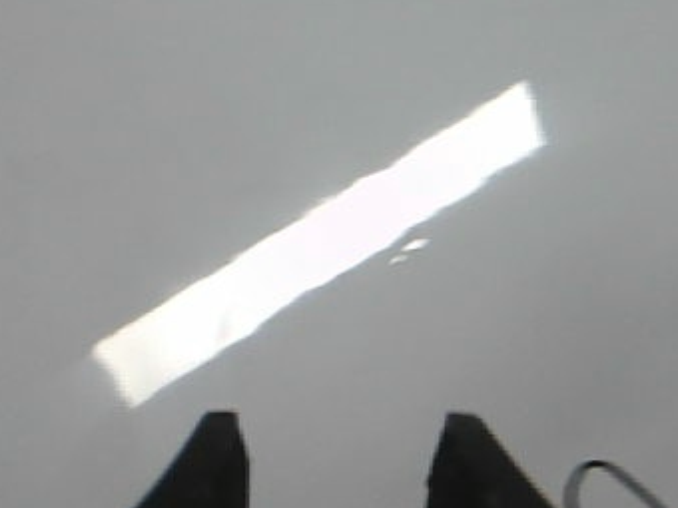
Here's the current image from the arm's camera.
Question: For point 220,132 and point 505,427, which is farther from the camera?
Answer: The farther one is point 220,132.

